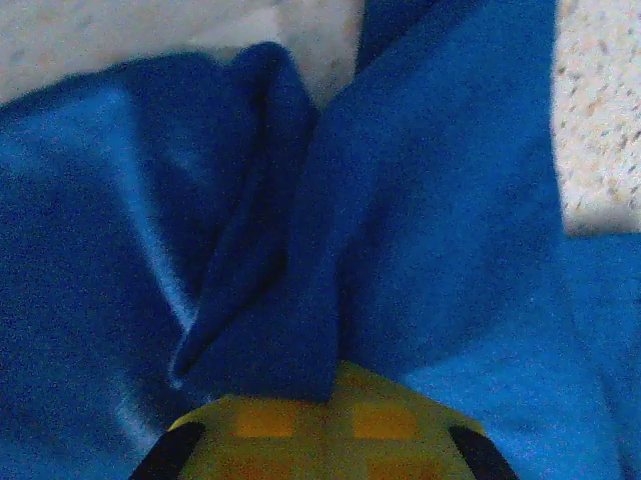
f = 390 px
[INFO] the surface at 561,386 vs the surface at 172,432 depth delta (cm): 5
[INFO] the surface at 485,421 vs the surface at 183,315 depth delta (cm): 2
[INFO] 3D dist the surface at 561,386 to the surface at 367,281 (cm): 7
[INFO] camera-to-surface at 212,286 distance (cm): 8
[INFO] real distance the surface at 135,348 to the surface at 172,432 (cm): 3
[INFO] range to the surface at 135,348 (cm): 8
